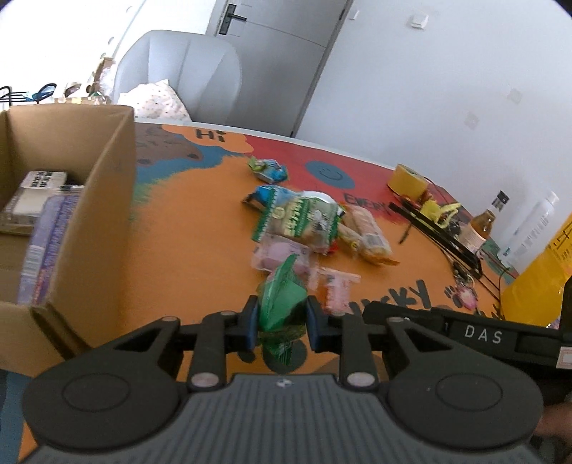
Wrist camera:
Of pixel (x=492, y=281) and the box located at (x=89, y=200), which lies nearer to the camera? The box located at (x=89, y=200) is in front.
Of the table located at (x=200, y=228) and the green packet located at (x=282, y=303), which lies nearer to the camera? The green packet is in front.
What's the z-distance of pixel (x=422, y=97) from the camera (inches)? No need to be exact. It's 36 inches away.
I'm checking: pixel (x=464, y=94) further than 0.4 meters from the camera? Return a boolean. True
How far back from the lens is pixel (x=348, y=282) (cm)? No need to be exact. About 24 centimeters.
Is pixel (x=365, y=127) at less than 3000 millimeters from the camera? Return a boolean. True
